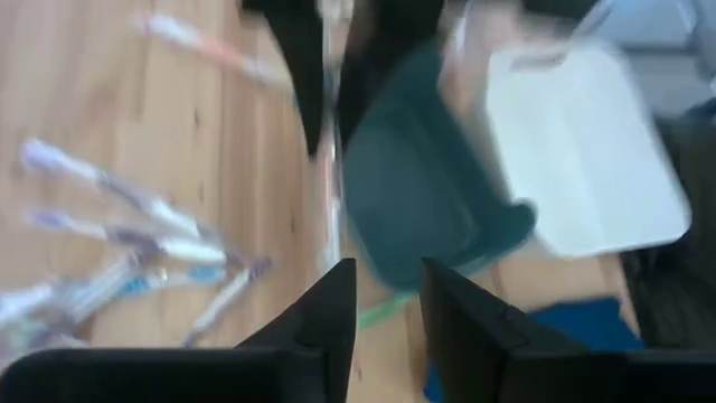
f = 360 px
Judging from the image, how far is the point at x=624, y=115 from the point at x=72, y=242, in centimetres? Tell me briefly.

Looks like 51.4 cm.

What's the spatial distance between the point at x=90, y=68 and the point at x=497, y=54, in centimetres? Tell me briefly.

Approximately 40.0 cm.

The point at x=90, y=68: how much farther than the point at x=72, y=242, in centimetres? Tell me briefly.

By about 5.1 cm.

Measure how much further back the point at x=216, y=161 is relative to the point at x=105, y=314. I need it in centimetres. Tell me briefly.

Roughly 5.2 cm.

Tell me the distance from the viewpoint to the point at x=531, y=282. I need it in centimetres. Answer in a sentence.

It's about 35.2 cm away.

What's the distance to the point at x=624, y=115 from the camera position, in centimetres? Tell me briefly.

Maybe 33.9 cm.

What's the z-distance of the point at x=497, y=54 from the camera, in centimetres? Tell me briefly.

Roughly 33.1 cm.

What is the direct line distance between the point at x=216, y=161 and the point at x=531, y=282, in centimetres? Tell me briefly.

32.8 cm or so.

